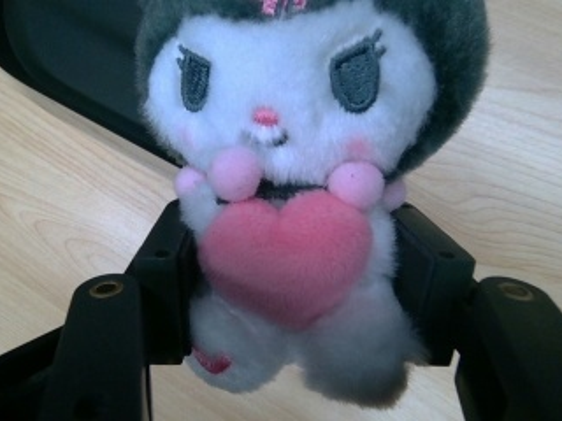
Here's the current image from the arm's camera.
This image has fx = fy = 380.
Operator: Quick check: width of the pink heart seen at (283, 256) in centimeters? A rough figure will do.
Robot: Looks like 3 cm.
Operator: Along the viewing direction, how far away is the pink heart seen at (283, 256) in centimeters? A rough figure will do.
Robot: I'd say 7 cm.
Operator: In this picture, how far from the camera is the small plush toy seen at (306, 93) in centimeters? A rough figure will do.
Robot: Roughly 7 cm from the viewpoint.
